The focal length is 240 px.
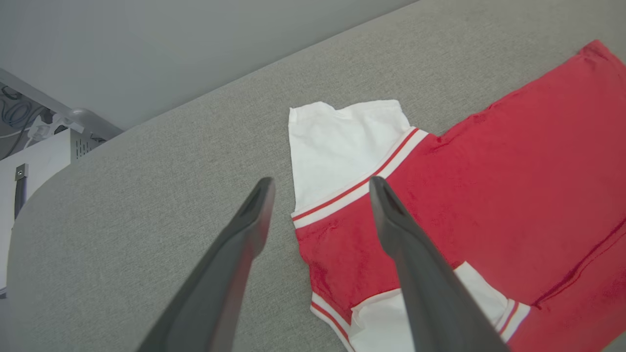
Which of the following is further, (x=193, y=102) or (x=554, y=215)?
(x=193, y=102)

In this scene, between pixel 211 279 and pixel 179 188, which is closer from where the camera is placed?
pixel 211 279

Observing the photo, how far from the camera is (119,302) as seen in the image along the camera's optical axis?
228mm

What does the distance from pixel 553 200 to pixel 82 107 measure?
31.53 inches

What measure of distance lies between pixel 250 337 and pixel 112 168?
263 mm

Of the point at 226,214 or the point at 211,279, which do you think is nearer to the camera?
the point at 211,279

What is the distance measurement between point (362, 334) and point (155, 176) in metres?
0.273

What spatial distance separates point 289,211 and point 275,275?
6.2 centimetres

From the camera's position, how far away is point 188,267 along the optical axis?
0.762 ft

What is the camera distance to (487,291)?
7.71 inches

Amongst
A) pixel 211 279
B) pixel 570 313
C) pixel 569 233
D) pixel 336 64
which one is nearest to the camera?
pixel 211 279

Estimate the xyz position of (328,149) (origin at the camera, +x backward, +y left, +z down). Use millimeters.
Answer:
(-259, -18, -19)

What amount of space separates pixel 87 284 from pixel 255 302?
18.7 cm

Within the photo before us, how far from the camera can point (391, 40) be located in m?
0.334

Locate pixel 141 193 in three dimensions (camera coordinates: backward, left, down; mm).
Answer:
(-270, 198, 31)

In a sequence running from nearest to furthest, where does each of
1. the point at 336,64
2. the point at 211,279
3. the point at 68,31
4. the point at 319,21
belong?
1. the point at 211,279
2. the point at 336,64
3. the point at 68,31
4. the point at 319,21

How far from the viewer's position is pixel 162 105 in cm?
55.5

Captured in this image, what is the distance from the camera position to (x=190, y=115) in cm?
31.4

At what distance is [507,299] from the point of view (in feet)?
0.643

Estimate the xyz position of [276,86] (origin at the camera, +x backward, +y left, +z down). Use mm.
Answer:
(-317, 49, -107)

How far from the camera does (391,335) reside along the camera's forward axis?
7.53 inches

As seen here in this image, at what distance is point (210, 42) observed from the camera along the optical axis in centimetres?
45.9

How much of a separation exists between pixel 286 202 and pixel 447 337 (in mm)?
205
